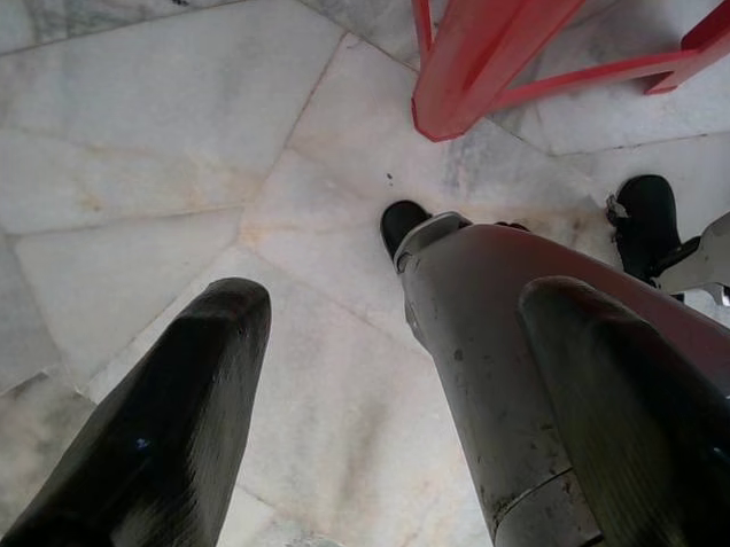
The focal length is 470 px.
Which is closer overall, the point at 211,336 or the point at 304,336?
the point at 211,336

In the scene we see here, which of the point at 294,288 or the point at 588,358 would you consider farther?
the point at 294,288

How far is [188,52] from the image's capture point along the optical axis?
598mm

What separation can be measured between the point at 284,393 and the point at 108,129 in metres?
0.425

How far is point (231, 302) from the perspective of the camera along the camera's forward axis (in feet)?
0.277

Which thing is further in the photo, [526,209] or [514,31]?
[526,209]

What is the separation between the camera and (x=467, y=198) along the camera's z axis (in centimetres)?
61.4

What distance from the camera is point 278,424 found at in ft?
2.173

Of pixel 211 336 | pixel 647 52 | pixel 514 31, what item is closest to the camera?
pixel 211 336

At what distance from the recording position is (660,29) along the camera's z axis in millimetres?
582

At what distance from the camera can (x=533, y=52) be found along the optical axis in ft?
1.128

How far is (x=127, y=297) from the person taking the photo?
0.647 m

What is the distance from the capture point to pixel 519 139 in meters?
0.601

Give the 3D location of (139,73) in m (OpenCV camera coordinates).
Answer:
(-0.291, -0.258, 0.604)

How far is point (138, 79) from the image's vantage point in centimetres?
60.5

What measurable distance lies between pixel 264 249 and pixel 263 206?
5.6 cm

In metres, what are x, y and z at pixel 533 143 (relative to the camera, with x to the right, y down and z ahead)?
(0.216, -0.167, 0.602)

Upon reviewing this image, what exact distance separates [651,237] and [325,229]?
0.412 metres

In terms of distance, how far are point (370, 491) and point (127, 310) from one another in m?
0.426

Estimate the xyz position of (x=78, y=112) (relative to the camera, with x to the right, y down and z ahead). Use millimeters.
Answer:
(-376, -211, 616)

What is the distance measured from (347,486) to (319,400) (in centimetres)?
13.5

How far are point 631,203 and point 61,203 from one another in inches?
29.66

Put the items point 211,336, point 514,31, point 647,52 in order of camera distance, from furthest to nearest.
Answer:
1. point 647,52
2. point 514,31
3. point 211,336
